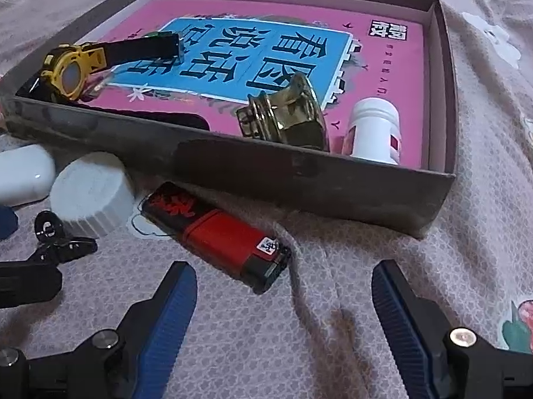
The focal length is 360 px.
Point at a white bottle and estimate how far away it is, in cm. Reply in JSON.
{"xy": [374, 129], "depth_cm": 15.3}
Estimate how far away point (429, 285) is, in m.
0.136
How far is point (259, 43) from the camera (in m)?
0.261
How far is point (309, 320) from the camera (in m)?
0.136
